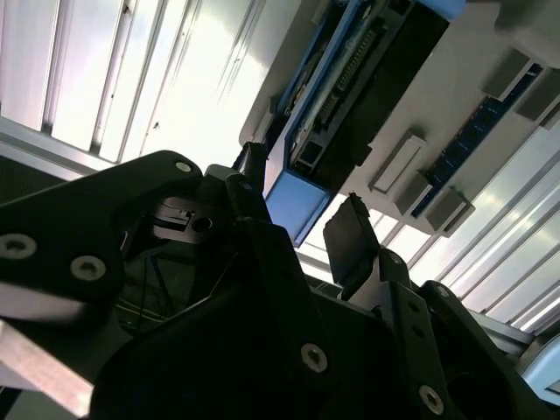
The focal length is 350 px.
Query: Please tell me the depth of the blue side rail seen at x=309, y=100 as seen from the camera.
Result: 14.4 cm
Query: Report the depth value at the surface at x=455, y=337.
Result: 10.0 cm
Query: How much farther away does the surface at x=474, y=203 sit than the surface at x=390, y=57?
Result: 20.8 cm
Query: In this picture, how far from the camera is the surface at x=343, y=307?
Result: 9.0 cm
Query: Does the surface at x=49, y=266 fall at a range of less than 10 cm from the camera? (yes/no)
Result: yes
